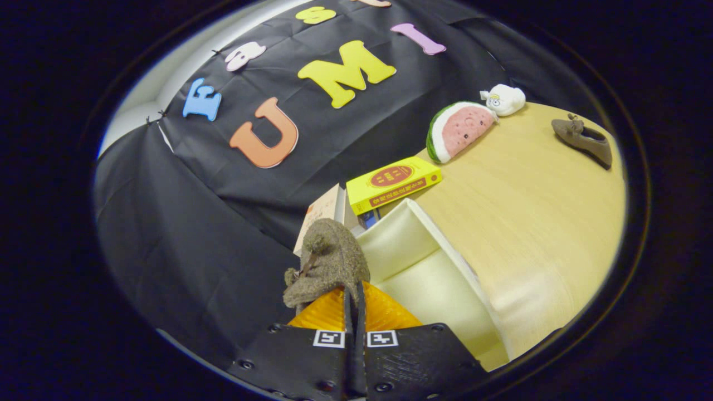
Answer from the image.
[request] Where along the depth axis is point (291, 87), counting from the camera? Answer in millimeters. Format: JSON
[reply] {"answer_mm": 587}
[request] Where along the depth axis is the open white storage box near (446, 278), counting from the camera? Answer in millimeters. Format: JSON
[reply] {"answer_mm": 243}
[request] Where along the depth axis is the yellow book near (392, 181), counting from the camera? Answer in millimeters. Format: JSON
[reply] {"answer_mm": 492}
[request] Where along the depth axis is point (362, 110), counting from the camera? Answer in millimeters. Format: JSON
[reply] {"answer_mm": 678}
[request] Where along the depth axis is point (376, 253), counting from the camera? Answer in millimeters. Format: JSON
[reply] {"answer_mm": 274}
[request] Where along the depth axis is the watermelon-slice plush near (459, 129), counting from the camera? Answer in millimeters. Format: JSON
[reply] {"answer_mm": 441}
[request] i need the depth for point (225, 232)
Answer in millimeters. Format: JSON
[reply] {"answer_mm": 677}
